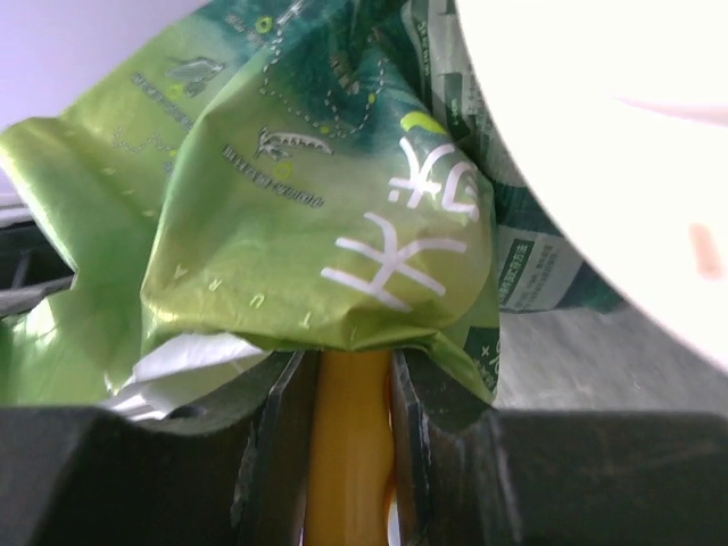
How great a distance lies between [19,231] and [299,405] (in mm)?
182

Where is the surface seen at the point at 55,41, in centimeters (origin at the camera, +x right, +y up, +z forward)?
(-34.6, 25.0, 48.3)

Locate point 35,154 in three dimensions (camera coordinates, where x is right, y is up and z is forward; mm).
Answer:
(-125, 43, 164)

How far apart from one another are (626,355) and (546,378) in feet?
0.200

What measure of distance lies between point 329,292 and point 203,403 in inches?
1.46

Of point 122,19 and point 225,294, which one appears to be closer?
point 225,294

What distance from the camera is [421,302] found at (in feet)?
0.349

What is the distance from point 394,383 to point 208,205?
72 mm

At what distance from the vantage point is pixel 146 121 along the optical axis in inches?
6.74

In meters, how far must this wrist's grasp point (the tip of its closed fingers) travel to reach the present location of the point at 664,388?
0.123

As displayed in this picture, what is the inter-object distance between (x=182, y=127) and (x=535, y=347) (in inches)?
7.98

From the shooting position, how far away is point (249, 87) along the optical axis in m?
0.131

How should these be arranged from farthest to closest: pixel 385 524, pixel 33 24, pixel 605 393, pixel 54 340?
pixel 33 24 > pixel 605 393 > pixel 54 340 > pixel 385 524

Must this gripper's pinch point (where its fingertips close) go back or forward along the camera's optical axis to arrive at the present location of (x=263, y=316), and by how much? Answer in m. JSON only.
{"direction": "back", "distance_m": 0.042}

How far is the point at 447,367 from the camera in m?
0.115

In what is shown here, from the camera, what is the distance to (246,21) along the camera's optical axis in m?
0.161

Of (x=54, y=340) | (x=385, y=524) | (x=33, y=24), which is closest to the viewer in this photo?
(x=385, y=524)

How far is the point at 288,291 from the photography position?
0.108 meters

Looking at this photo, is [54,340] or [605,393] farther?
[605,393]

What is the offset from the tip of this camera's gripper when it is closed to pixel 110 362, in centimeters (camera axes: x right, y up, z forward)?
(-8.6, -1.4, 0.6)

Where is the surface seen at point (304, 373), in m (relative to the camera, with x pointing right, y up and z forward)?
(-0.016, -0.024, 0.104)

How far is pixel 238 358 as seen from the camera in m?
0.117

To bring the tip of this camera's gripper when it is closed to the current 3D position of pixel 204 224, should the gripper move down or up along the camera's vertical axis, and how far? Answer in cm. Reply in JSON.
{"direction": "up", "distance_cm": 3.2}

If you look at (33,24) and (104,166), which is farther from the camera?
(33,24)

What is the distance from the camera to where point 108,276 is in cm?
16.1

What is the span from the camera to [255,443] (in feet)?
0.211

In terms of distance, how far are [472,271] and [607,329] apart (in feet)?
0.381
